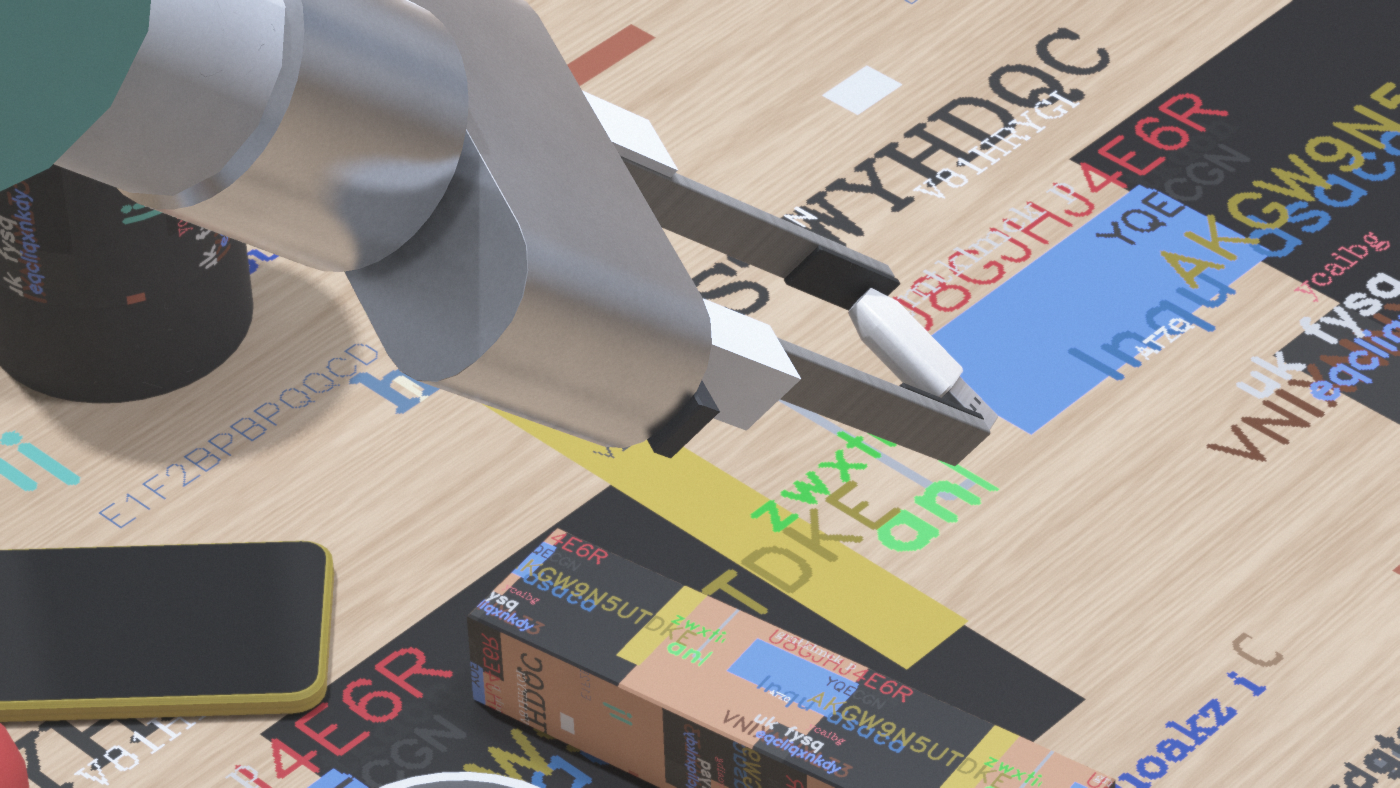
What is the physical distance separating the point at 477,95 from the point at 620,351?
5.3cm

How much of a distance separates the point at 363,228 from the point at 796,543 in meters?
0.626

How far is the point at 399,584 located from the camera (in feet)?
4.552

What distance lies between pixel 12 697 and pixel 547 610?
162mm

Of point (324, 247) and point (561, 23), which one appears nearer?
point (324, 247)

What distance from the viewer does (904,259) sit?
1.501 meters

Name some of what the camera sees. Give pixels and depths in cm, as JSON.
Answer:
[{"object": "plug", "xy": [913, 352], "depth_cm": 92.7}]

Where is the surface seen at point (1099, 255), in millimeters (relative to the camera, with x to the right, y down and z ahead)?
(132, -46, 1500)

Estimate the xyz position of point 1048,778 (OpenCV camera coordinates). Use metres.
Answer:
(0.098, 0.108, 1.268)

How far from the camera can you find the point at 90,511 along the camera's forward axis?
141.6 centimetres

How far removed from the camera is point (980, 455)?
56.12 inches

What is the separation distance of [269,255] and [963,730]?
346mm

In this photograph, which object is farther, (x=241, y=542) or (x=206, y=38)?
(x=241, y=542)

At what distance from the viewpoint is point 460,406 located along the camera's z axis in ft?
4.757

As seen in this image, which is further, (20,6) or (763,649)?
(763,649)

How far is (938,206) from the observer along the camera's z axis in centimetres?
152.2

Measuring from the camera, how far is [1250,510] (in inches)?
55.23

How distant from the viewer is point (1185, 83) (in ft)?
5.151
